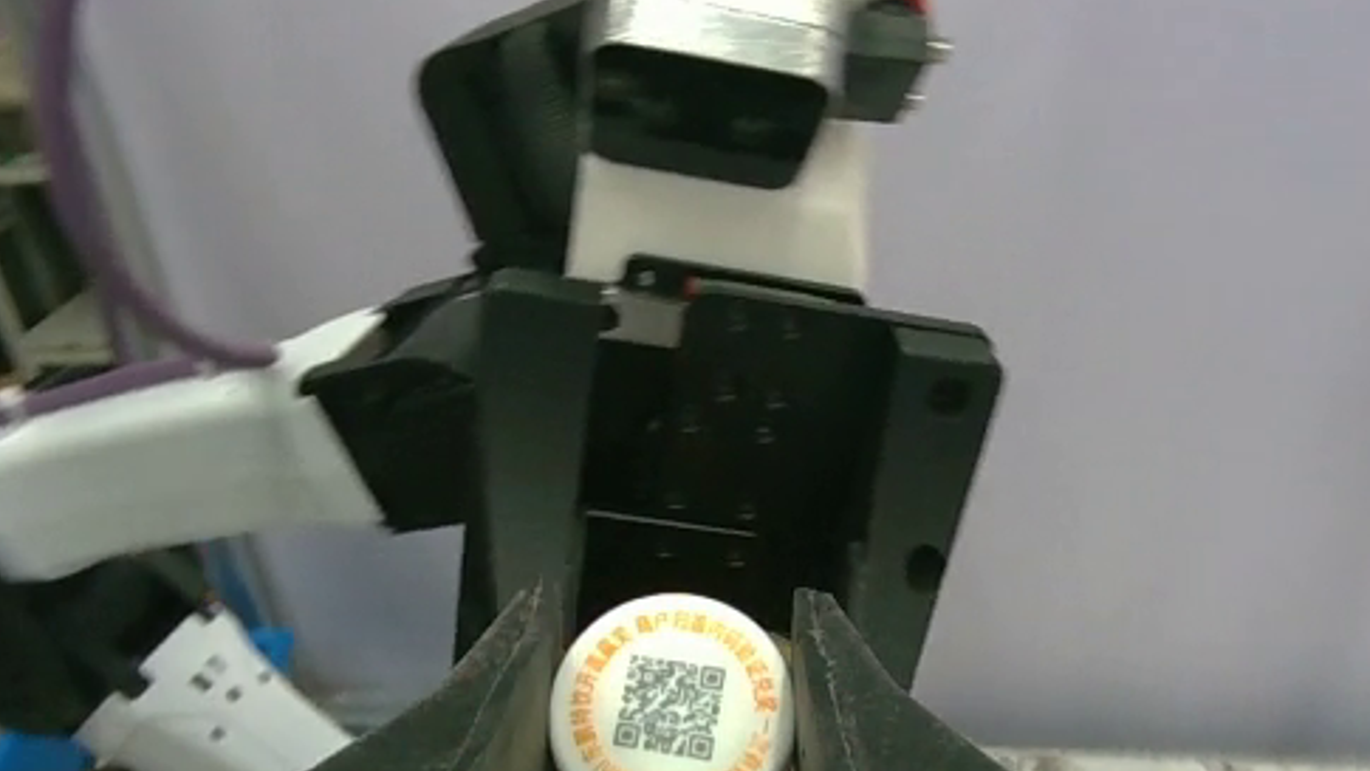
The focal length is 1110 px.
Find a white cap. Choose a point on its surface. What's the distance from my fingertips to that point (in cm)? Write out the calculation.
Where the fingertips would meet: at (688, 616), depth ≈ 14.9 cm
White cap: at (687, 696), depth ≈ 11.4 cm
Forward = object depth - fingertip depth = 11.4 - 14.9 = -3.5 cm
Right of the fingertips ≈ 0.1 cm
Down from the fingertips ≈ 0.4 cm
Distance = sqrt(forward^2 + right^2 + down^2) = sqrt((-3.5)^2 + 0.1^2 + 0.4^2) = 3.5 cm
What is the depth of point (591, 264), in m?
0.22
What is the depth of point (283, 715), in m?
0.48
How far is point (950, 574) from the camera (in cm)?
73.5
